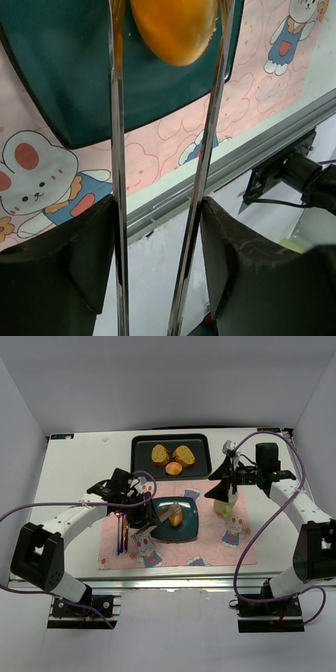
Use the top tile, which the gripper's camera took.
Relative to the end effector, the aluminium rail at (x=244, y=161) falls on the right.
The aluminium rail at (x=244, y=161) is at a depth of 44.2cm.
